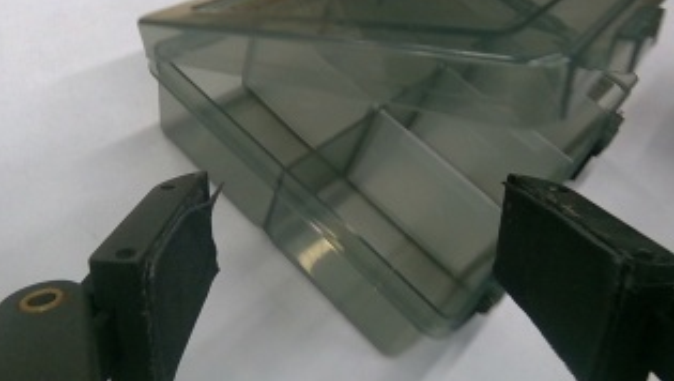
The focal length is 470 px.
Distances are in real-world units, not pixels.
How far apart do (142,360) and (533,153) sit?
16.7 centimetres

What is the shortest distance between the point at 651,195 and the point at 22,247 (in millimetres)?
295

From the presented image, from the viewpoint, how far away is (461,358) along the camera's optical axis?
0.167m

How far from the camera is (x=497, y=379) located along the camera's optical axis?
0.167 m

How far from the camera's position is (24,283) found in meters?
0.136

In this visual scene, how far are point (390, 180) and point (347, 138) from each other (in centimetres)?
2.7

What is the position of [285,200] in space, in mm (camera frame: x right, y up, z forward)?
(-16, -3, 144)

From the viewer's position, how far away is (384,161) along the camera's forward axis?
0.178 m

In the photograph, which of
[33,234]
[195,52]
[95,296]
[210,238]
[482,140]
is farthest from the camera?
[482,140]

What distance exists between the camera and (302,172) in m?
0.156

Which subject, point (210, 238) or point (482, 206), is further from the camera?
point (482, 206)

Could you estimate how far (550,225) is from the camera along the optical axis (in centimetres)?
8.7

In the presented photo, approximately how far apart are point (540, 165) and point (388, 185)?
6.2cm

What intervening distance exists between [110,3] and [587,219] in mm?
229

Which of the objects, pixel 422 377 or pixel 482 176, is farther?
pixel 482 176

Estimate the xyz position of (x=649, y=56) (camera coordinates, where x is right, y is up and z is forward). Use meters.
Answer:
(0.230, 0.098, 0.357)

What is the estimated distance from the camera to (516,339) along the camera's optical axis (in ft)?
0.588

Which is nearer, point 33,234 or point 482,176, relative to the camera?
point 33,234

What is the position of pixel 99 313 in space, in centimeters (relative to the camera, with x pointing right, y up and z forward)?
(-3.6, -1.9, 6.8)

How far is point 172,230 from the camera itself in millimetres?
78

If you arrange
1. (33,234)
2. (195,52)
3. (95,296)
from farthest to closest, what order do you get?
(195,52) → (33,234) → (95,296)

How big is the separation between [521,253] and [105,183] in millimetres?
141

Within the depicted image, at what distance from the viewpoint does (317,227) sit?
138mm
